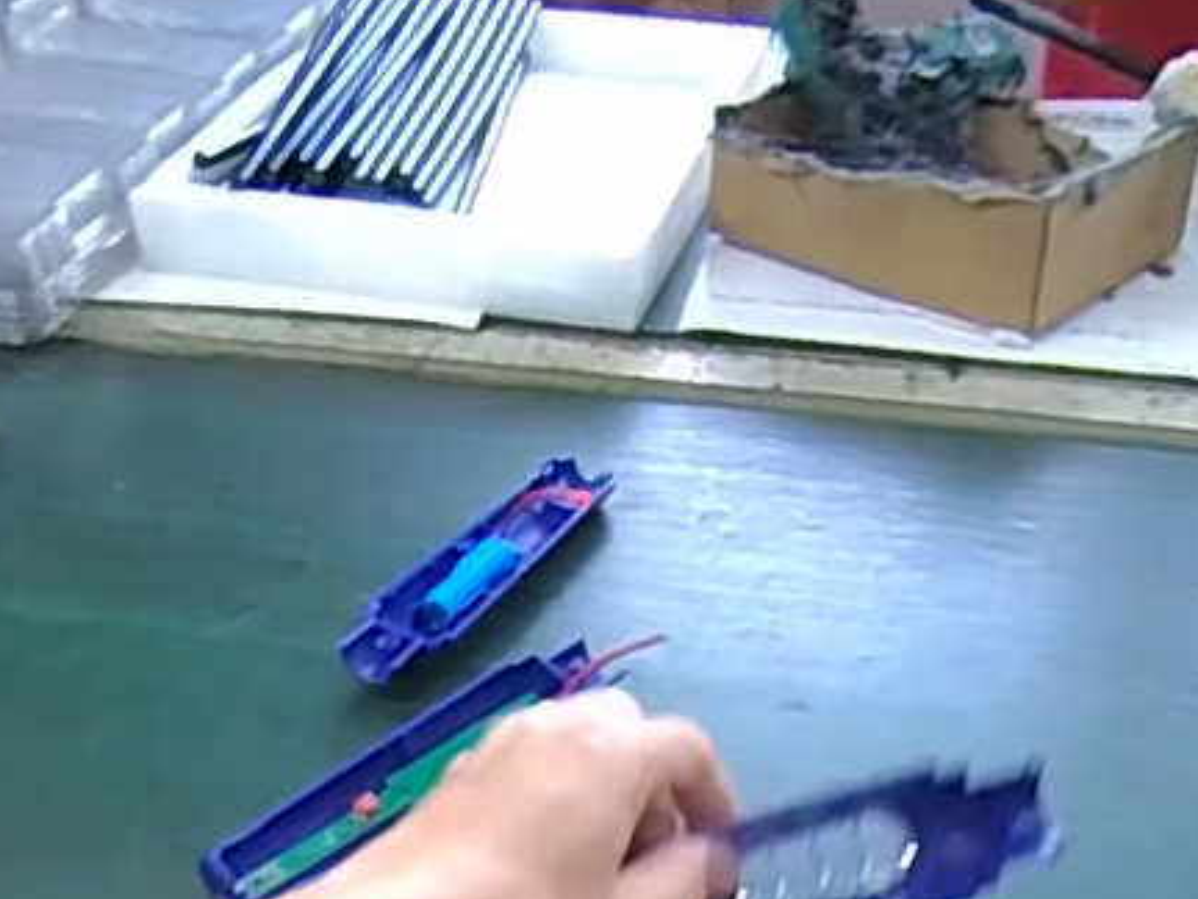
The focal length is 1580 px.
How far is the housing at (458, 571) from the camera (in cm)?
65.9
